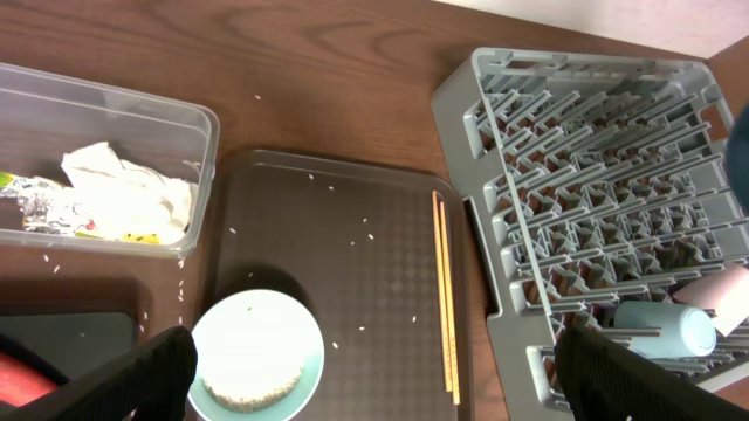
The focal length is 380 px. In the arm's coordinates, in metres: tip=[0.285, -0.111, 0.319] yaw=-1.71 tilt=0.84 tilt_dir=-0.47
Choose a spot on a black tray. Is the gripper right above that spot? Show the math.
Black tray: at (70, 333)
Where the gripper would land: (264, 338)
Error right in the picture ~ -0.167 m
Error up in the picture ~ 0.001 m
Picture right, in the arm's axes = (cos(yaw), sin(yaw)) = (cos(-1.71), sin(-1.71)) = (-0.139, -0.990)
Picture up, in the arm's axes = (-sin(yaw), cos(yaw)) = (0.990, -0.139)
Move = error right * picture right + error up * picture up = -0.167 * (-0.139, -0.990) + 0.001 * (0.990, -0.139) = (0.024, 0.165) m
Target = tip + move = (0.285, -0.111) + (0.024, 0.165) = (0.309, 0.054) m
Distance to move = sqrt(0.024**2 + 0.165**2) = 0.167 m
Lined up (within 0.02 m)? 0.167 >= 0.02, so no
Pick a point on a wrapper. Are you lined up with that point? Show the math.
Wrapper: at (42, 211)
Where the gripper would land: (264, 338)
Error right in the picture ~ -0.207 m
Error up in the picture ~ 0.106 m
Picture right, in the arm's axes = (cos(yaw), sin(yaw)) = (cos(-1.71), sin(-1.71)) = (-0.139, -0.990)
Picture up, in the arm's axes = (-sin(yaw), cos(yaw)) = (0.990, -0.139)
Move = error right * picture right + error up * picture up = -0.207 * (-0.139, -0.990) + 0.106 * (0.990, -0.139) = (0.134, 0.190) m
Target = tip + move = (0.285, -0.111) + (0.134, 0.190) = (0.419, 0.079) m
Distance to move = sqrt(0.134**2 + 0.190**2) = 0.232 m
Lined up (within 0.02 m)? 0.232 >= 0.02, so no
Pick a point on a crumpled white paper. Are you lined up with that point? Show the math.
Crumpled white paper: at (123, 192)
Where the gripper would land: (264, 338)
Error right in the picture ~ -0.141 m
Error up in the picture ~ 0.126 m
Picture right, in the arm's axes = (cos(yaw), sin(yaw)) = (cos(-1.71), sin(-1.71)) = (-0.139, -0.990)
Picture up, in the arm's axes = (-sin(yaw), cos(yaw)) = (0.990, -0.139)
Move = error right * picture right + error up * picture up = -0.141 * (-0.139, -0.990) + 0.126 * (0.990, -0.139) = (0.144, 0.122) m
Target = tip + move = (0.285, -0.111) + (0.144, 0.122) = (0.429, 0.011) m
Distance to move = sqrt(0.144**2 + 0.122**2) = 0.189 m
Lined up (within 0.02 m)? 0.189 >= 0.02, so no
